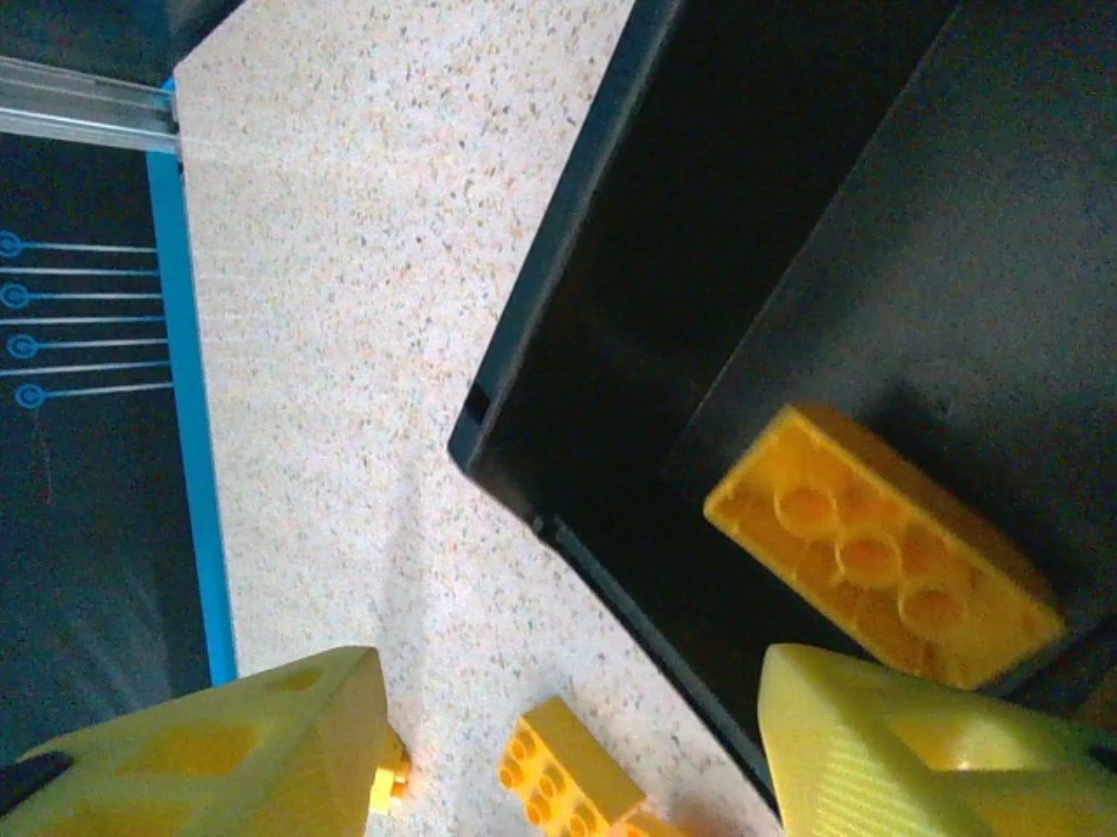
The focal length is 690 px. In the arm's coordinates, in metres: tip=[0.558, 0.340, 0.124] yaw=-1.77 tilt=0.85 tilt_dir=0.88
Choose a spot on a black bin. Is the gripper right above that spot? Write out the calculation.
Black bin: at (698, 227)
Going straight down, the gripper lands at: (817, 560)
Error right in the image ≈ -0.017 m
Error up in the image ≈ 0.069 m
Image right, in the arm's axes = (cos(yaw), sin(yaw)) = (cos(-1.77), sin(-1.77)) = (-0.198, -0.980)
Image up, in the arm's axes = (-sin(yaw), cos(yaw)) = (0.980, -0.198)
Move = error right * image right + error up * image up = -0.017 * (-0.198, -0.980) + 0.069 * (0.980, -0.198) = (0.071, 0.003) m
New position = tip + move = (0.558, 0.340) + (0.071, 0.003) = (0.629, 0.343) m
Distance to move = sqrt(0.071^2 + 0.003^2) = 0.071 m
Lined up (within 0.02 m)? 0.071 >= 0.02, so no
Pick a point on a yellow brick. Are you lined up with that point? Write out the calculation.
Yellow brick: at (882, 544)
Going straight down, the gripper lands at: (817, 560)
Error right in the image ≈ 0.012 m
Error up in the image ≈ 0.005 m
Image right, in the arm's axes = (cos(yaw), sin(yaw)) = (cos(-1.77), sin(-1.77)) = (-0.198, -0.980)
Image up, in the arm's axes = (-sin(yaw), cos(yaw)) = (0.980, -0.198)
Move = error right * image right + error up * image up = 0.012 * (-0.198, -0.980) + 0.005 * (0.980, -0.198) = (0.003, -0.013) m
New position = tip + move = (0.558, 0.340) + (0.003, -0.013) = (0.561, 0.327) m
Distance to move = sqrt(0.003^2 + (-0.013)^2) = 0.013 m
Lined up (within 0.02 m)? 0.013 < 0.02, so yes
